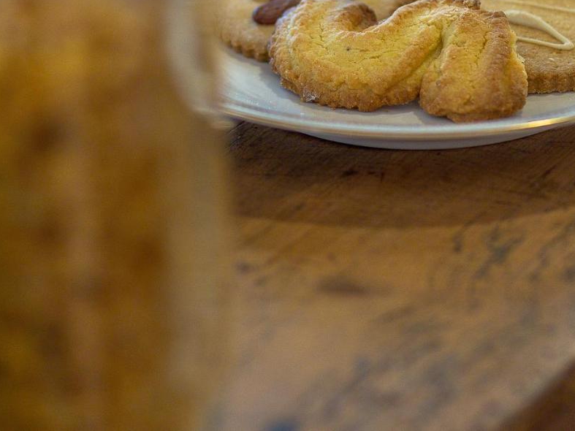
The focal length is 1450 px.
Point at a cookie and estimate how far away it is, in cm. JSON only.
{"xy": [400, 57], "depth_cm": 41.1}
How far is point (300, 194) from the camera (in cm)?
39.3
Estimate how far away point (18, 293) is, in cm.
27.4
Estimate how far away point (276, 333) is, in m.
0.349
